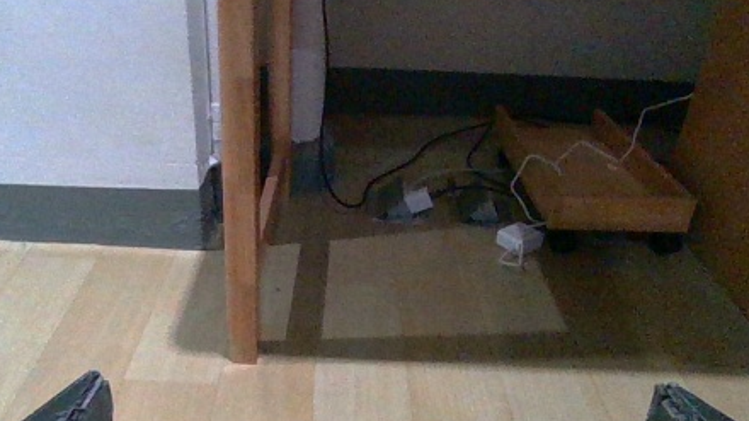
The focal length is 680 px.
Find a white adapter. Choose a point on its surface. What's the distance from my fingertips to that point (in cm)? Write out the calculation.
Where the fingertips would meet: pixel (378, 403), depth ≈ 10.2 cm
White adapter: pixel (518, 237), depth ≈ 108.9 cm
Forward = object depth − fingertip depth = 108.9 − 10.2 = 98.7 cm
Right of the fingertips ≈ 31.0 cm
Down from the fingertips ≈ -5.7 cm
Straight-line distance = √(forward² + right² + down²) = √(98.7² + 31.0² + (-5.7)²) = 103.6 cm
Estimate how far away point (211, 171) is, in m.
1.178
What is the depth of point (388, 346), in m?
0.913
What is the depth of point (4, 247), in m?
1.111
